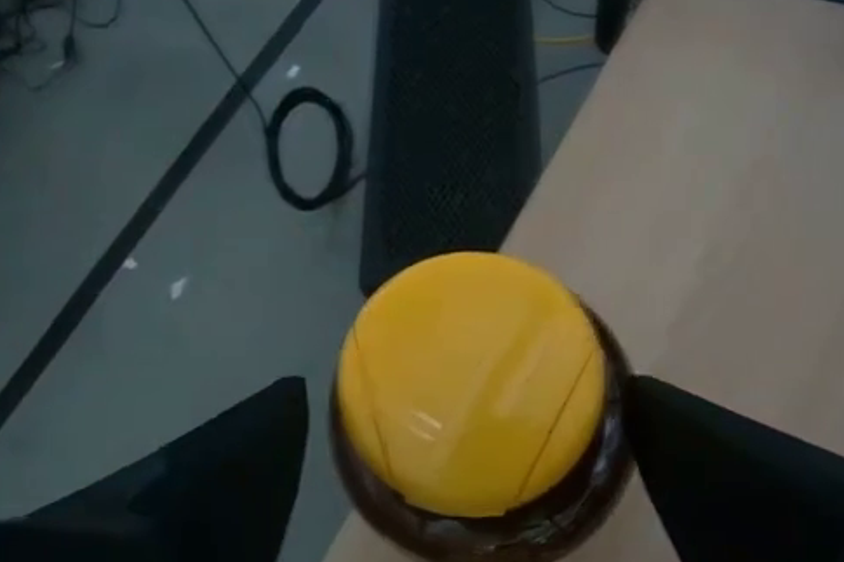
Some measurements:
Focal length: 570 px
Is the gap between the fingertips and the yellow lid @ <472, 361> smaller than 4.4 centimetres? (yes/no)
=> Yes.
